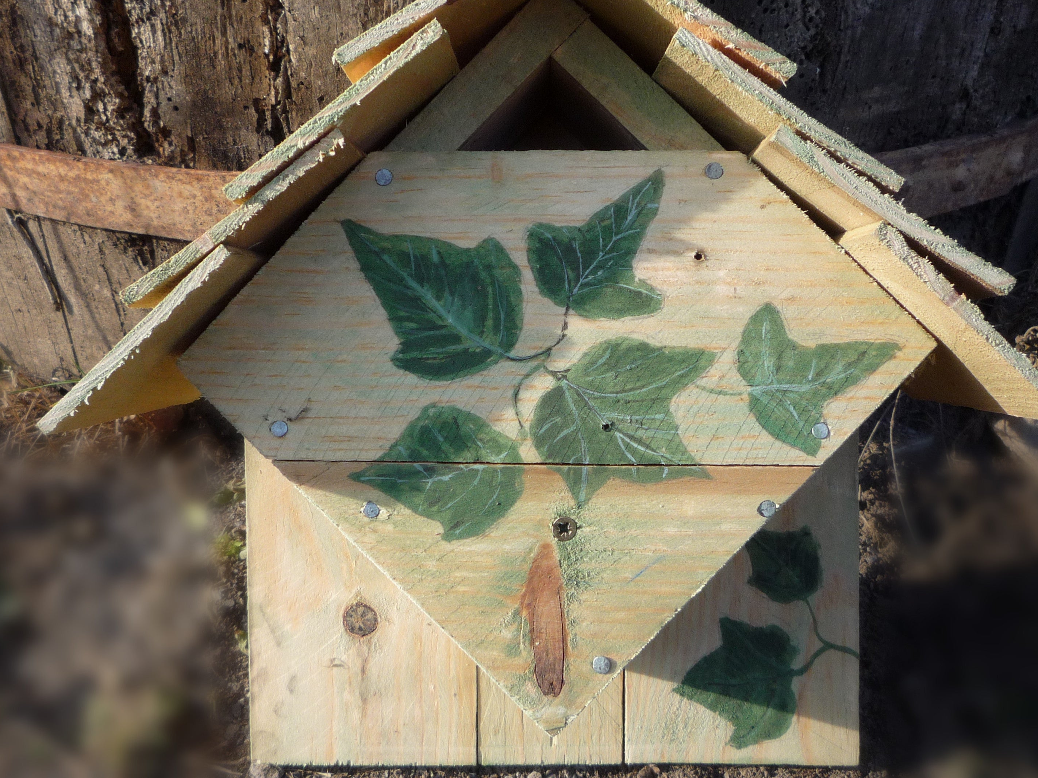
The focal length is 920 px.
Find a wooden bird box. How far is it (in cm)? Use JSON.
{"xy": [560, 377], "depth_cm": 31.6}
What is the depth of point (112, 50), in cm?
44.4
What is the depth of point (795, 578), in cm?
42.0
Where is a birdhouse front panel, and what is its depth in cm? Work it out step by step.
Pixel: (553, 385)
Endpoints: (217, 405), (934, 344)
Size in the image = √((934 - 217)² + (405 - 344)²) = 720 px
Physical size ≈ 24.8 cm
Depth = focal length × physical size / size in the image = 920 × 24.8 / 720 = 31.7 cm
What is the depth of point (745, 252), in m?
0.312
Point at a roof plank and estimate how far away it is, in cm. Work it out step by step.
Pixel: (868, 207)
Endpoints: (758, 146), (1007, 291)
Size in the image = √((1007 - 758)² + (291 - 146)²) = 288 px
Physical size ≈ 9.1 cm
Depth = focal length × physical size / size in the image = 920 × 9.1 / 288 = 29.1 cm
